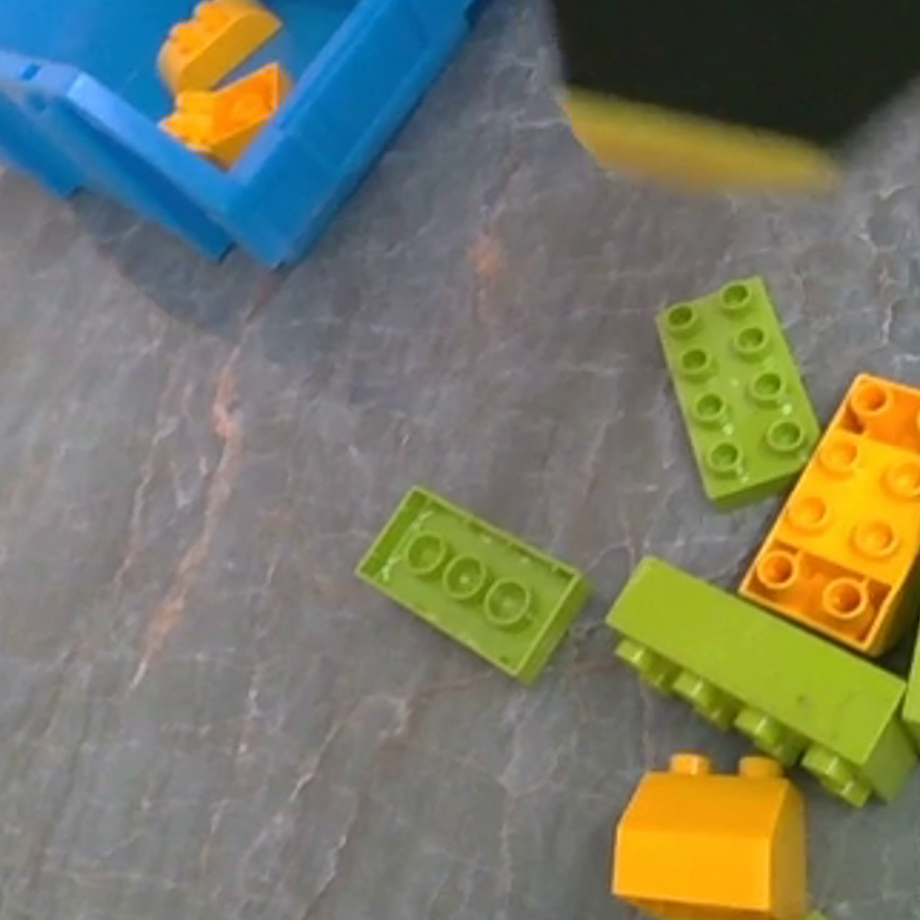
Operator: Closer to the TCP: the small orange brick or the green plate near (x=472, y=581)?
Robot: small orange brick
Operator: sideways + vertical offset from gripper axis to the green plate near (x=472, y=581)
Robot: right 0.023 m, down 0.121 m
